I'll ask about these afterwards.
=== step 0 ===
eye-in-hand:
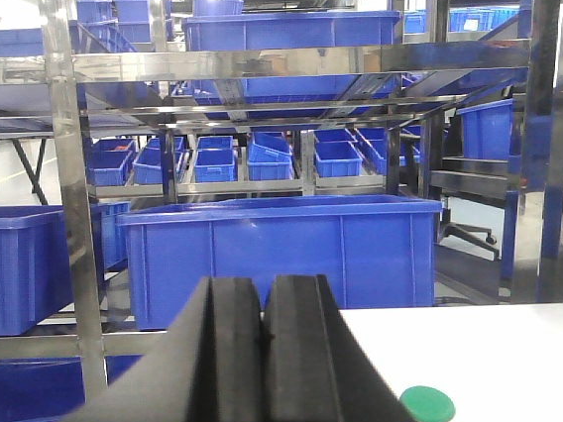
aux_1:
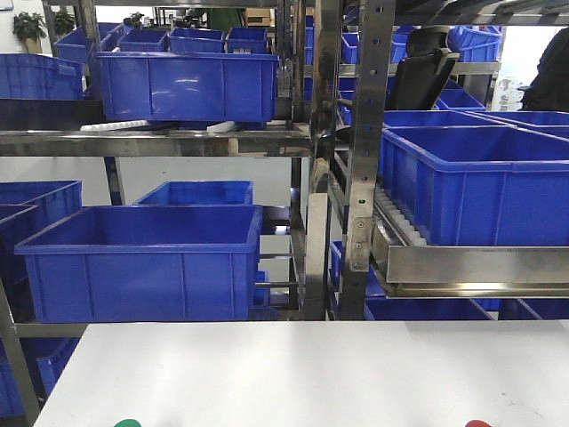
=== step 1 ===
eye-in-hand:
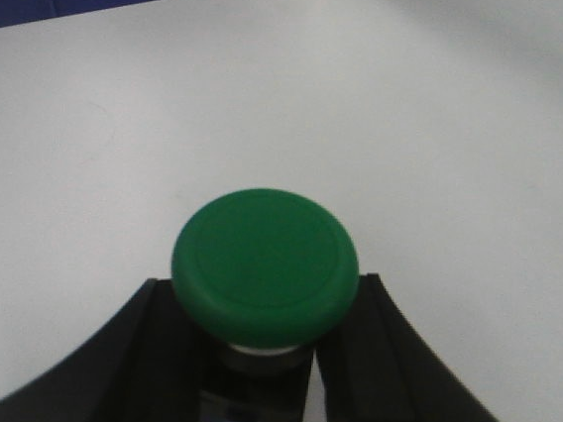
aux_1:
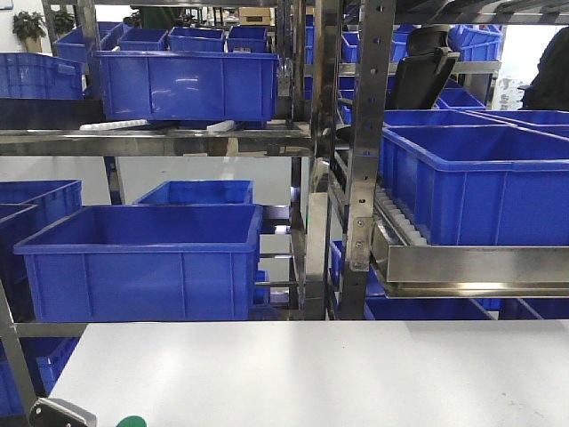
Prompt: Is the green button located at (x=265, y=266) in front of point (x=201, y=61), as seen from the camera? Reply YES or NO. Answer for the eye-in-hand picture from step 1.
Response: YES.

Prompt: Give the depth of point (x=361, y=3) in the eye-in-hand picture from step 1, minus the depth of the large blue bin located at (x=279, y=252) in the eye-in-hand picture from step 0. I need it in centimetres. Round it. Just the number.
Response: -35

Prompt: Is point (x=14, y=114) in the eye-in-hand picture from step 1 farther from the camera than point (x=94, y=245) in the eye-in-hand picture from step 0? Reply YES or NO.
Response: NO.

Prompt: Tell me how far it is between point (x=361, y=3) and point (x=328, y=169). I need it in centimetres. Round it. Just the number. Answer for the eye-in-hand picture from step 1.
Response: 18

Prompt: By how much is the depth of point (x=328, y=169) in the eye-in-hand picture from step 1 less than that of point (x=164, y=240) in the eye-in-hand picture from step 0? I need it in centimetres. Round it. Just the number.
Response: 47

